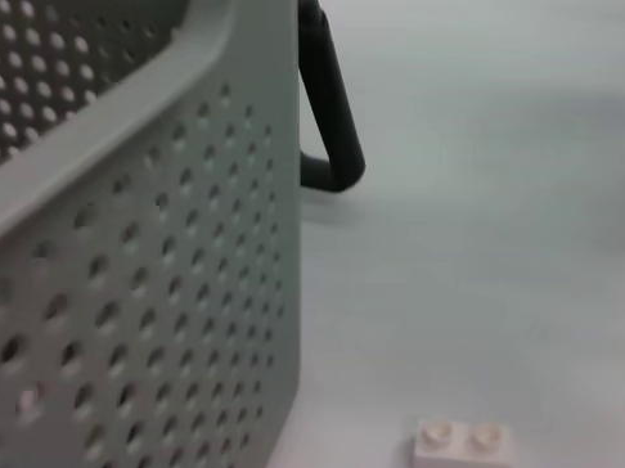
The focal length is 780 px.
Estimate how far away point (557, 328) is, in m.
0.312
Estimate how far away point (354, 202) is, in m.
0.386
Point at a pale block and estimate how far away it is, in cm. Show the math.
Pixel: (464, 448)
Edge pixels: (411, 446), (512, 455)
Size in the image = sqrt((512 - 411)^2 + (455 - 446)^2) = 101 px
Actual size: about 3.2 cm
Depth = focal length * actual size / size in the image = 780 * 3.2 / 101 = 24.7 cm
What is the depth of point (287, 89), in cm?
20.8
